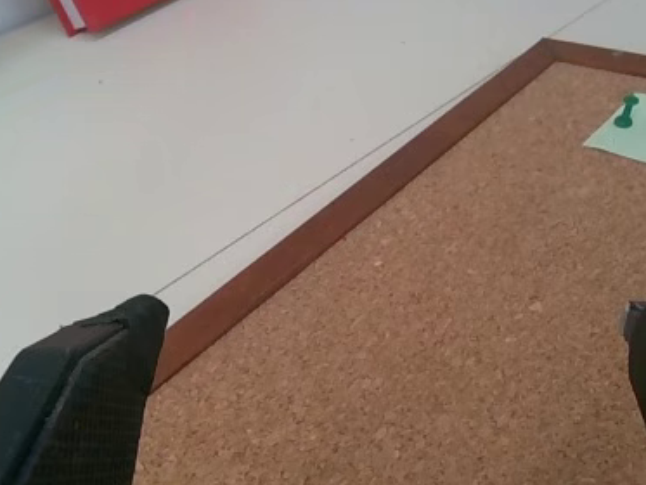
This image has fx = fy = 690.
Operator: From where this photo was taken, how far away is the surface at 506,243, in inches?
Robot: 9.5
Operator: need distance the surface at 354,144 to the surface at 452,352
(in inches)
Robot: 6.1
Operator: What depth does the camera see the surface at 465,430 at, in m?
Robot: 0.182
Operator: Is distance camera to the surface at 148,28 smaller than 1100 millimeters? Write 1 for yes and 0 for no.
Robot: 1
